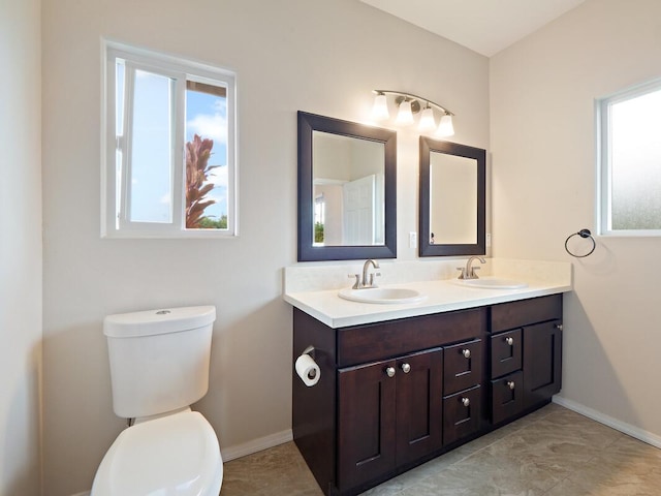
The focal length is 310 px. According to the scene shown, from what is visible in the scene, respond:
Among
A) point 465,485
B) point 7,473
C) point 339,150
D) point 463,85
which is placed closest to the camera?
point 7,473

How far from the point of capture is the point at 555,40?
207cm

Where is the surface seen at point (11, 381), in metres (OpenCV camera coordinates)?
(-1.02, 0.43, 0.98)

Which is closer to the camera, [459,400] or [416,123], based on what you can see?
[459,400]

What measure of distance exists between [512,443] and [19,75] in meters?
2.69

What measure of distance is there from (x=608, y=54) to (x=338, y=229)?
1916 millimetres

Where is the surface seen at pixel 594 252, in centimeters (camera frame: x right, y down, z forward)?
(163, 3, 189)

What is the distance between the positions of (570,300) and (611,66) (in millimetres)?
1433

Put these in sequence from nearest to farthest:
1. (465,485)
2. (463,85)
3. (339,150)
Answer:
(465,485), (339,150), (463,85)

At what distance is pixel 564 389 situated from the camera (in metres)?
2.06

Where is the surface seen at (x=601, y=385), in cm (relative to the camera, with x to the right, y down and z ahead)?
(166, 84, 188)

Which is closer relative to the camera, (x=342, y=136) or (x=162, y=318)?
(x=162, y=318)

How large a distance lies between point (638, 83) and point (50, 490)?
3468mm

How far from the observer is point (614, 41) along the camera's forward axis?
1.80m

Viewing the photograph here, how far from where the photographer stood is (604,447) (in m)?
1.63

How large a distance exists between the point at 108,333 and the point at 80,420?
0.44m

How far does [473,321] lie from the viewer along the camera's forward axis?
5.24 ft

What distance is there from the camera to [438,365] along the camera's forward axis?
4.80 ft

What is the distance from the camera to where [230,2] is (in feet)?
5.05

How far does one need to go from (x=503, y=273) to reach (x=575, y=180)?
0.80m

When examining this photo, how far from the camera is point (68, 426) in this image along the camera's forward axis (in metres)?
1.26

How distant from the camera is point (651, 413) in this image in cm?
168

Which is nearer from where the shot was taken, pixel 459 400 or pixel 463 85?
pixel 459 400
